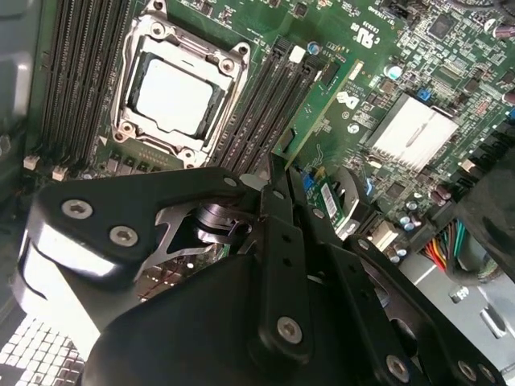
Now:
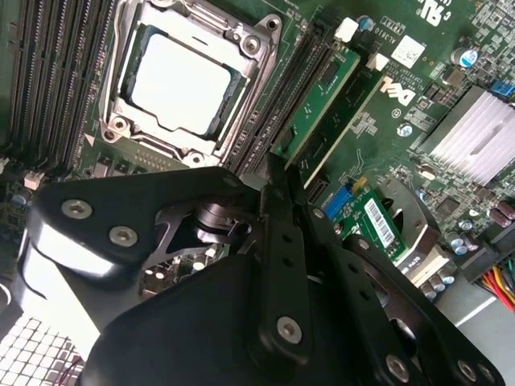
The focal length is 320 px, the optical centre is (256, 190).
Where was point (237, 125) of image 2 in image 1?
[220, 126]
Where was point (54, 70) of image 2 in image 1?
[76, 86]
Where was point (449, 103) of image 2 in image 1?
[386, 106]
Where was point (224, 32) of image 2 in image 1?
[206, 56]
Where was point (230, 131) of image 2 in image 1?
[214, 131]
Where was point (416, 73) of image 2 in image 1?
[358, 84]
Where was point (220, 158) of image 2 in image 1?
[207, 153]
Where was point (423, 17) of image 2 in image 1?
[359, 41]
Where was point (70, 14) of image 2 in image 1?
[89, 44]
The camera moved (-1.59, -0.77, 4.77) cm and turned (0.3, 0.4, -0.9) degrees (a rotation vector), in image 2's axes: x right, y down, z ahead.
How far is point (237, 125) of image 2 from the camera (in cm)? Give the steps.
Match in image 1: (220, 126)
Lens distortion: small
Corrected for the turn = (220, 126) rotated by (-0.3, -0.4, 0.9) degrees = (219, 127)
Shift in x = 219 - 237 = -18 px
Pixels from centre = 219 - 256 = -37 px
Depth = (focal length × move right - pixels from centre × move ahead) / shift = (320 × (-1.59) - (-37) × 4.77) / (-18) = (-508.8 - (-176.49)) / (-18) = -332.31 / (-18) = 18.5 cm
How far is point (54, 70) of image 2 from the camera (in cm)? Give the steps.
Match in image 1: (76, 86)
Lens distortion: small
Corrected for the turn = (76, 86) rotated by (-0.3, -0.4, 0.9) degrees = (75, 85)
Shift in x = 75 - 54 = 21 px
Pixels from centre = 75 - 256 = -181 px
Depth = (focal length × move right - pixels from centre × move ahead) / shift = (320 × (-1.59) - (-181) × 4.77) / 21 = (-508.8 - (-863.37)) / 21 = 354.57 / 21 = 16.9 cm
